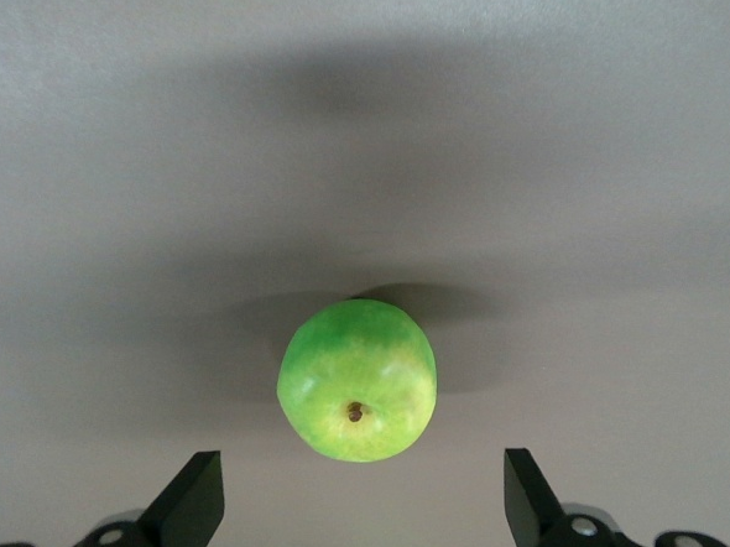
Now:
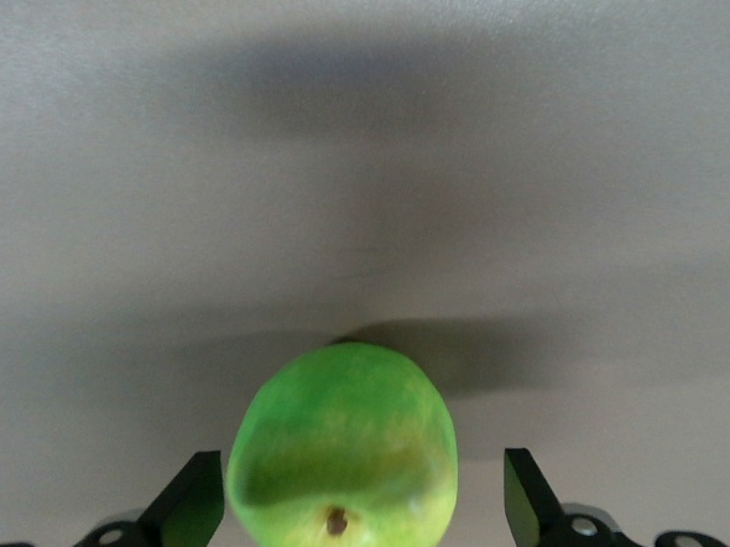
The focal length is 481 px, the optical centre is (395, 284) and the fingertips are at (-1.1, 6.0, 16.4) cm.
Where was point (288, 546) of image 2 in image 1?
[322, 429]
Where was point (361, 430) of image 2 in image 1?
[374, 348]
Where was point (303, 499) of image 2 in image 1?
[333, 395]
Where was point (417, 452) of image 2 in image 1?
[410, 365]
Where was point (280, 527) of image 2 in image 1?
[317, 415]
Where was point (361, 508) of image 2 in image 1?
[372, 401]
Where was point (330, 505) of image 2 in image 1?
[351, 400]
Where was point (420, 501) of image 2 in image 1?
[411, 398]
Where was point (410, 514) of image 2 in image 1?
[404, 406]
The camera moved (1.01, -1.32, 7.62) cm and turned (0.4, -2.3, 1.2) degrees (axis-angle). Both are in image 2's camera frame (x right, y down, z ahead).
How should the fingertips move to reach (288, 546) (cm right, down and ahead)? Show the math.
Same point in image 1: (322, 429)
Lens distortion: small
Without the rotation = (322, 429) rotated by (-0.4, 2.3, -1.2) degrees = (345, 433)
Parallax in y = 433 - 546 = -113 px
Pixels from centre = 433 - 284 = 149 px
Depth = (focal length * move down - pixels from centre * move ahead) / parallax = (481 * (-1.32) - 149 * 7.62) / (-113) = (-634.92 - 1135.38) / (-113) = -1770.3 / (-113) = 15.7 cm
Right of the camera = (x - centre x) * depth / focal length = (288 - 395) * 15.7 / 481 = -3.5 cm
Down from the camera = (y - centre y) * depth / focal length = (546 - 284) * 15.7 / 481 = 8.6 cm
From the fingertips = (right, down, depth) - fingertips = (-3.5, 8.6, 15.7) - (-1.1, 6.0, 16.4) = (-2.4, 2.6, -0.7) cm
Between the fingers? no
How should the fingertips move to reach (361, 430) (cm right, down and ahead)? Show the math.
Same point in image 1: (374, 348)
Lens distortion: small
Without the rotation = (374, 348) rotated by (-0.4, 2.3, -1.2) degrees = (395, 352)
Parallax in y = 352 - 430 = -78 px
Pixels from centre = 352 - 284 = 68 px
Depth = (focal length * move down - pixels from centre * move ahead) / parallax = (481 * (-1.32) - 68 * 7.62) / (-78) = (-634.92 - 518.16) / (-78) = -1153.08 / (-78) = 14.8 cm
Right of the camera = (x - centre x) * depth / focal length = (361 - 395) * 14.8 / 481 = -1.0 cm
Down from the camera = (y - centre y) * depth / focal length = (430 - 284) * 14.8 / 481 = 4.5 cm
From the fingertips = (right, down, depth) - fingertips = (-1.0, 4.5, 14.8) - (-1.1, 6.0, 16.4) = (0.1, -1.5, -1.6) cm
Between the fingers? maybe
